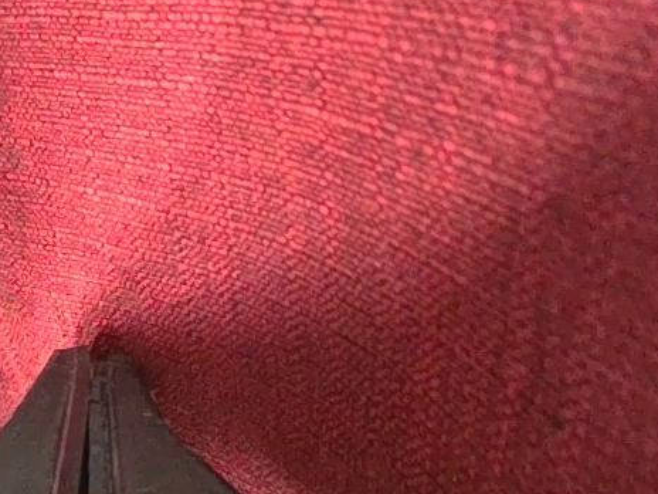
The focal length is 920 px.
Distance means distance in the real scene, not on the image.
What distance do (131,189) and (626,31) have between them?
0.063 metres

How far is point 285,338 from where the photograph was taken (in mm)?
114

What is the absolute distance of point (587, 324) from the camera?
0.093 m

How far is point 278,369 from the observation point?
11.6 cm

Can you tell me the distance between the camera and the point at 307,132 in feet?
0.333

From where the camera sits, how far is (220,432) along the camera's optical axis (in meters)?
0.127

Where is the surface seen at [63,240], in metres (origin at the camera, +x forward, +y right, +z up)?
(0.131, -0.039, 0.001)

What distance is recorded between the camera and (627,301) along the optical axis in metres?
0.090

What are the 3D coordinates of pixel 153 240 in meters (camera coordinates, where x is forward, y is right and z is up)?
(0.121, -0.023, 0.001)

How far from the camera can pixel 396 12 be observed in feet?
0.298

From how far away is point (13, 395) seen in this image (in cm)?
15.5

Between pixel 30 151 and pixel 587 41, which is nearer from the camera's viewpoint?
pixel 587 41

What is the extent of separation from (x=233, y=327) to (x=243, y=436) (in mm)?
17

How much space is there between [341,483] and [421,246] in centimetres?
3.6

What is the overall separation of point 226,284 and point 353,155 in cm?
2.7

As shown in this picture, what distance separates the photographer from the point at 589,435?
0.097m

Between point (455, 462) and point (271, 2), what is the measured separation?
54 mm

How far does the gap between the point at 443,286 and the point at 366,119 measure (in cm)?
1.9

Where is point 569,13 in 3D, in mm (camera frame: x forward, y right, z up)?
(83, 19, 19)
